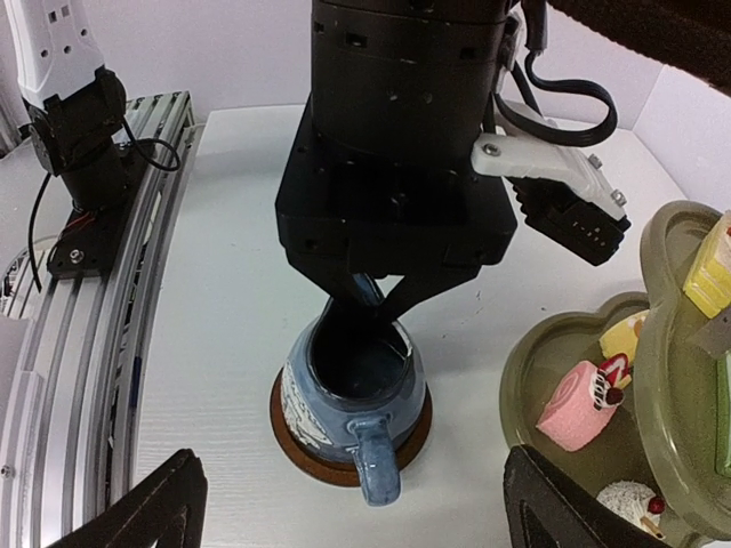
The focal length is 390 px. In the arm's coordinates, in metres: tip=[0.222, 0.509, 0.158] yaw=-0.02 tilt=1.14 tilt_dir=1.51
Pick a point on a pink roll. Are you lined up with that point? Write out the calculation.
Pink roll: pixel (569, 421)
Where the gripper would land if lowered vertically: (336, 513)
Offset right in the picture ≈ 0.152 m
Offset up in the picture ≈ 0.043 m
Picture right, in the arm's axes = (cos(yaw), sin(yaw)) = (cos(-0.02), sin(-0.02)) = (1.000, -0.020)
Picture up, in the arm's axes = (-sin(yaw), cos(yaw)) = (0.020, 1.000)
Move = offset right * picture right + offset up * picture up = 0.152 * (1.000, -0.020) + 0.043 * (0.020, 1.000) = (0.153, 0.040) m
Target = tip + move = (0.222, 0.509) + (0.153, 0.040) = (0.375, 0.549) m
Length of the move = sqrt(0.153^2 + 0.040^2) = 0.158 m
Lined up (within 0.02 m)? 0.158 >= 0.02, so no
